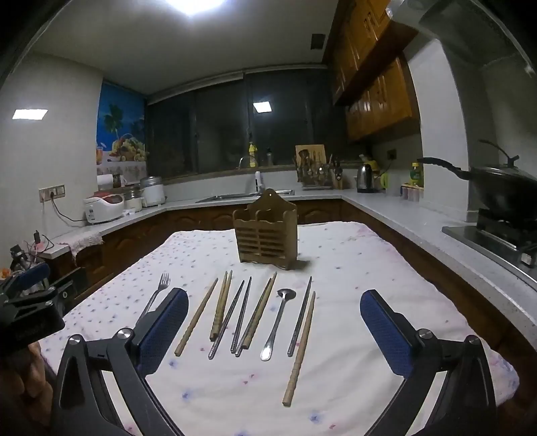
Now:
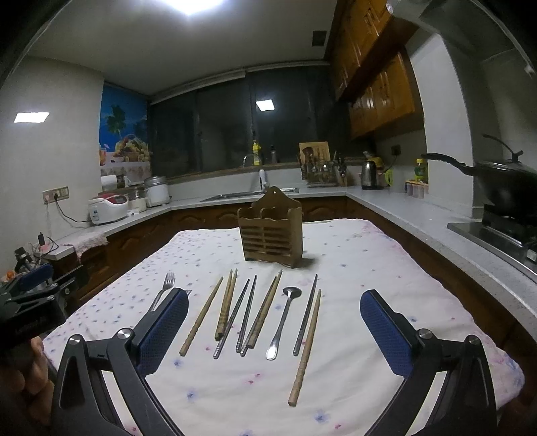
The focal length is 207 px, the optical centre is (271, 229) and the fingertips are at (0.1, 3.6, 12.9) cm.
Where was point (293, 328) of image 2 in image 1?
[288, 329]
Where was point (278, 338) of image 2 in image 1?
[273, 339]
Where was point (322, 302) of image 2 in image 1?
[316, 304]
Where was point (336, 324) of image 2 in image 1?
[331, 326]
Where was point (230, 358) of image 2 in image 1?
[225, 359]
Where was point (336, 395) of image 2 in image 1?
[331, 396]
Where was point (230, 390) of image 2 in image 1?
[225, 390]
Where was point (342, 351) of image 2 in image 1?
[336, 352]
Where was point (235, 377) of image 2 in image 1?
[230, 377]
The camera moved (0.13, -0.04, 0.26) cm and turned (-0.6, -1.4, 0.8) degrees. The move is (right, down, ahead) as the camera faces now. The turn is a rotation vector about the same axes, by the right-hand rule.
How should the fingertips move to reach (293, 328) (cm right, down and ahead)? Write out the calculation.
In image 1: (288, 329)
Lens distortion: small
Corrected for the turn = (288, 329) rotated by (0.6, 1.4, -0.8) degrees = (294, 326)
Parallax in y = 326 - 328 = -2 px, too small to triangulate
Depth by eye ≈ 27.0 cm
Right of the camera ≈ 3.1 cm
Down from the camera ≈ 14.1 cm
From the fingertips = (right, down, depth) - fingertips = (3.1, 14.1, 27.0) - (0.1, 3.6, 12.9) = (3.0, 10.5, 14.1) cm
Would closing now pinch that exact spot? no
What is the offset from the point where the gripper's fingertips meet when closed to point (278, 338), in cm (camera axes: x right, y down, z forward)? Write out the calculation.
In image 1: (273, 339)
Lens distortion: too large to triangulate
Depth by eye ≈ 25.4 cm
Right of the camera ≈ 0.9 cm
Down from the camera ≈ 14.8 cm
From the fingertips = (right, down, depth) - fingertips = (0.9, 14.8, 25.4) - (0.1, 3.6, 12.9) = (0.8, 11.2, 12.5) cm
Would closing now pinch that exact spot? no
